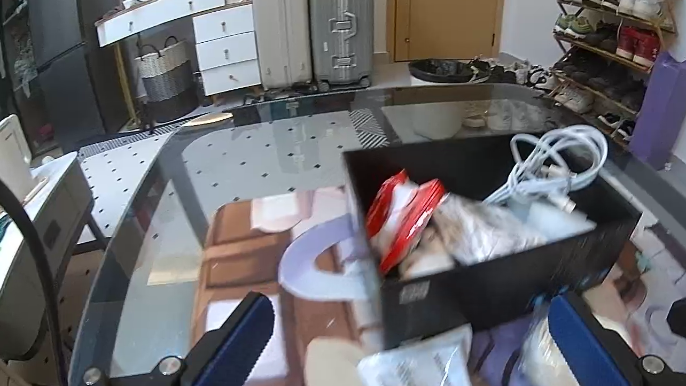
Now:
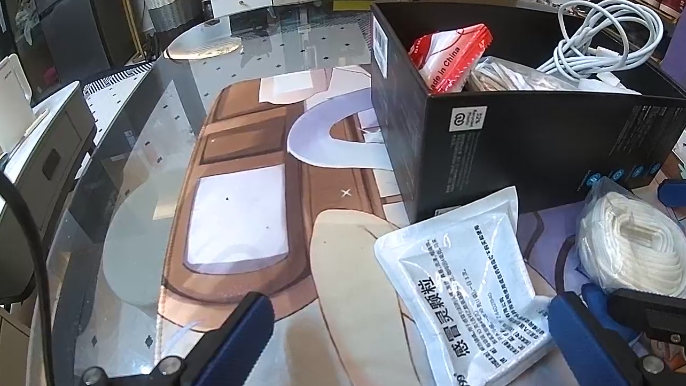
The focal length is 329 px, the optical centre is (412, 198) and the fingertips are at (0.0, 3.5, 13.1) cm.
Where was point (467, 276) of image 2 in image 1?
out of view
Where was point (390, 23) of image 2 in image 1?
[356, 178]
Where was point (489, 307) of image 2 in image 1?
out of view
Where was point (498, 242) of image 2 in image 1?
[452, 367]
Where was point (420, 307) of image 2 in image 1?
out of view
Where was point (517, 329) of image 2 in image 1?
out of view
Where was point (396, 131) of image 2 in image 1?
[367, 274]
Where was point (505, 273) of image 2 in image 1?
out of view
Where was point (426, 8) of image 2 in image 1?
[392, 152]
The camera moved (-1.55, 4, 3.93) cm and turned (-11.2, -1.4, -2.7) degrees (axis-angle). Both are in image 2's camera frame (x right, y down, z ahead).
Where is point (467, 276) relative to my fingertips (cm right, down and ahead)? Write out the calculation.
Same point in image 1: out of view, so can't triangulate
Depth by eye ≈ 12.8 cm
Right of the camera = (x − centre x) × depth ÷ focal length = (467 − 412) × 12.8 ÷ 329 = 2.1 cm
Down from the camera = (y − centre y) × depth ÷ focal length = (276 − 198) × 12.8 ÷ 329 = 3.0 cm
Offset = (right, down, depth) − fingertips = (2.1, 3.0, 12.8) − (0.0, 3.5, 13.1) = (2.1, -0.5, -0.3) cm
Between the fingers? maybe
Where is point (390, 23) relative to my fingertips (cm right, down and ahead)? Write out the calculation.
Same point in image 1: (356, 178)
Lens distortion: too large to triangulate
Depth by eye ≈ 17.8 cm
Right of the camera ≈ -1.3 cm
Down from the camera ≈ -10.5 cm
Offset = (right, down, depth) − fingertips = (-1.3, -10.5, 17.8) − (0.0, 3.5, 13.1) = (-1.3, -14.0, 4.7) cm
Between the fingers? no
